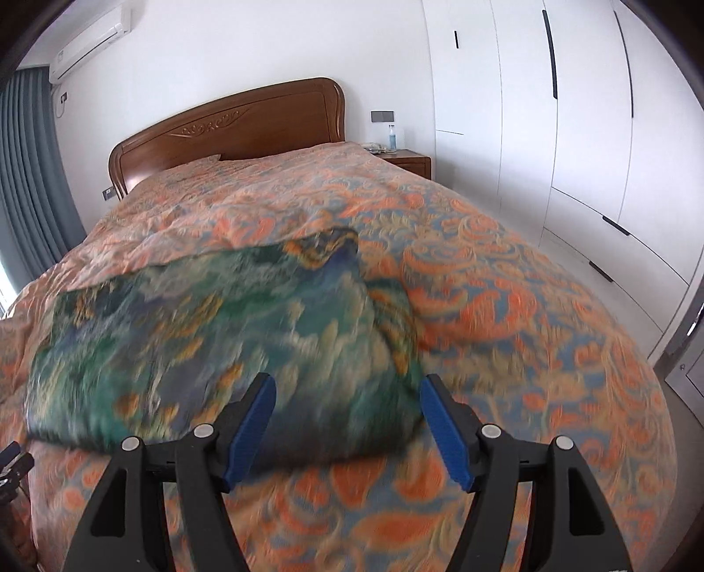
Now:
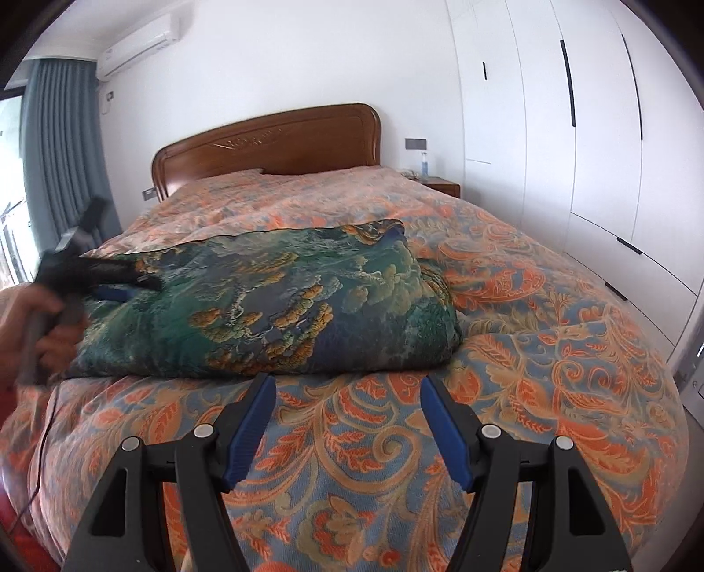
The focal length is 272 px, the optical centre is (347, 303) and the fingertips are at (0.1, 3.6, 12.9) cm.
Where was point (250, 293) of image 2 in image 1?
[163, 376]
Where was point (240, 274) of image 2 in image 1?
[158, 339]
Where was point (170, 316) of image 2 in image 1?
[97, 399]
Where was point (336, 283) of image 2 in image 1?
[260, 357]
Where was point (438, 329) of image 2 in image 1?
[392, 418]
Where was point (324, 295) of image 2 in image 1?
[245, 379]
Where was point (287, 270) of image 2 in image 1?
[205, 334]
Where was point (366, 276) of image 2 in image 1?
[298, 343]
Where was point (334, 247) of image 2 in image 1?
[268, 279]
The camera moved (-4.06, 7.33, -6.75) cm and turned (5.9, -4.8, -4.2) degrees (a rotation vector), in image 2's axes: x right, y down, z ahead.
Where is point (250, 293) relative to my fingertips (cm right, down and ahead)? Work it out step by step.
Same point in image 1: (163, 376)
Lens distortion: too large to triangulate
Depth by eye ≈ 25.2 cm
Right of the camera ≈ -9.5 cm
Down from the camera ≈ -1.0 cm
From the fingertips = (right, down, depth) − fingertips = (-9.5, -1.0, 25.2) − (0.1, 3.6, 12.9) = (-9.6, -4.6, 12.3) cm
Between the fingers? no
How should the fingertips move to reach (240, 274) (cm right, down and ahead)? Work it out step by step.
Same point in image 1: (158, 339)
Lens distortion: significant, but it mostly cancels in the depth
Without the rotation = (158, 339) rotated by (-5.9, 4.8, 4.2) degrees = (184, 353)
Parallax in y = 353 − 274 = 79 px
Pixels from centre = 353 − 303 = 50 px
Depth = (focal length × move down − pixels from centre × move ahead) ÷ parallax = (272 × 7.33 − 50 × (-6.75)) ÷ 79 = (1993.76 − (-337.5)) ÷ 79 = 2331.26 ÷ 79 = 29.5 cm
Right of the camera ≈ -12.3 cm
Down from the camera ≈ -3.3 cm
From the fingertips = (right, down, depth) − fingertips = (-12.3, -3.3, 29.5) − (0.1, 3.6, 12.9) = (-12.4, -6.9, 16.6) cm
Between the fingers? no
